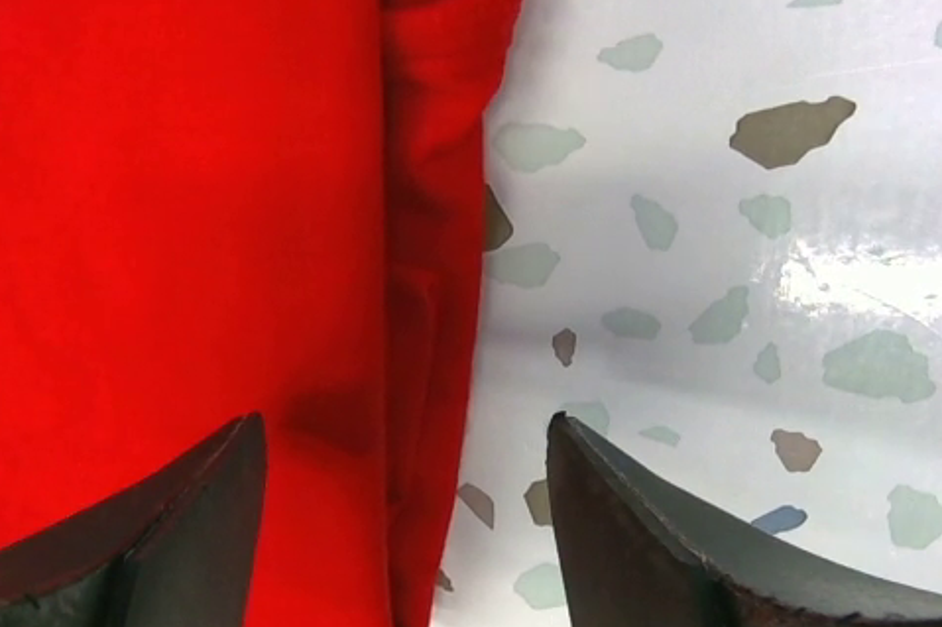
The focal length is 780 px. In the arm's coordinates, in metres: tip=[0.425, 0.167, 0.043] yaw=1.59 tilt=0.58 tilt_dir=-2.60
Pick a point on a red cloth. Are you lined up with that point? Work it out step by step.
Red cloth: at (126, 142)
Going straight down, the gripper lands at: (412, 422)
Gap right in the picture ≈ -0.057 m
Gap up in the picture ≈ 0.053 m
Picture right, in the arm's axes = (cos(yaw), sin(yaw)) = (cos(1.59), sin(1.59)) = (-0.019, 1.000)
Picture up, in the arm's axes = (-sin(yaw), cos(yaw)) = (-1.000, -0.019)
Move = gap right · picture right + gap up · picture up = -0.057 · (-0.019, 1.000) + 0.053 · (-1.000, -0.019) = (-0.052, -0.058) m
New position = tip + move = (0.425, 0.167) + (-0.052, -0.058) = (0.373, 0.109) m
Length of the move = √((-0.052)² + (-0.058)²) = 0.078 m
Lined up (within 0.02 m)? 0.078 ≥ 0.02, so no
